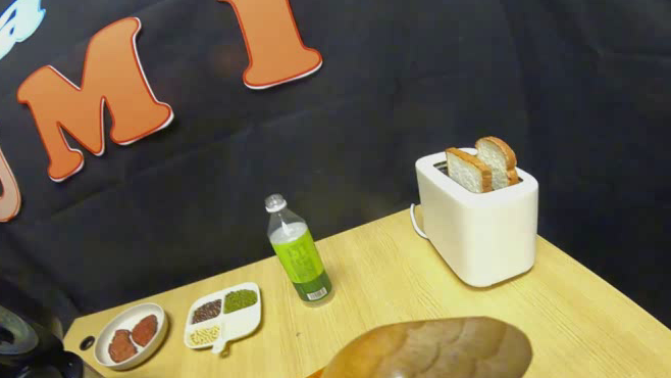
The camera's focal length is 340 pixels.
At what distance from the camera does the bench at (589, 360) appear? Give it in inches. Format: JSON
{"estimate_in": 8.8}
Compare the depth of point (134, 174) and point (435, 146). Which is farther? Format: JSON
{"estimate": "point (435, 146)"}
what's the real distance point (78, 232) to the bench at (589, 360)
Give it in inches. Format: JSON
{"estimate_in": 38.9}
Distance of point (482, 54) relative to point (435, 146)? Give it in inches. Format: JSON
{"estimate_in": 10.8}
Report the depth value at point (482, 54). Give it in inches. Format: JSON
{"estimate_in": 24.6}
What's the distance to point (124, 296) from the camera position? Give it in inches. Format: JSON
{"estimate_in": 26.8}
